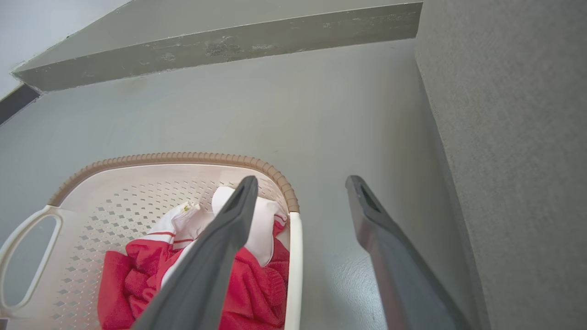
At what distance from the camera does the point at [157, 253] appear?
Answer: 264 millimeters
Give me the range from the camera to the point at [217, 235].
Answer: 74 millimeters
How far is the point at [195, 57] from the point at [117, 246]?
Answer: 415 millimeters
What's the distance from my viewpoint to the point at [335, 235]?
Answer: 302 millimeters
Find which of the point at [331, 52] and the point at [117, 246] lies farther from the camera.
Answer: The point at [331, 52]
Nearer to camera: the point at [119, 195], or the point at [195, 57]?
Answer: The point at [119, 195]
